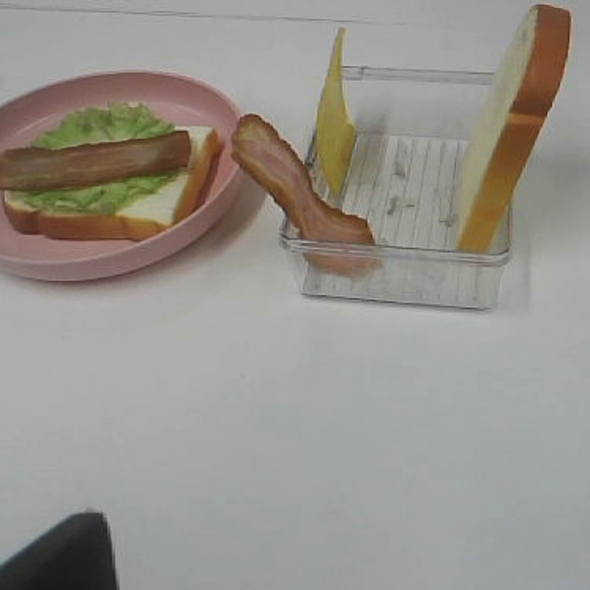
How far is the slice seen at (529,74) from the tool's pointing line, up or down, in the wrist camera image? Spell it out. up: six centimetres
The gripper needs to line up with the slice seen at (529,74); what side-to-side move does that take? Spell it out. right: eight centimetres
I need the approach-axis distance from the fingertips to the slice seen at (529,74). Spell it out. thirty-two centimetres
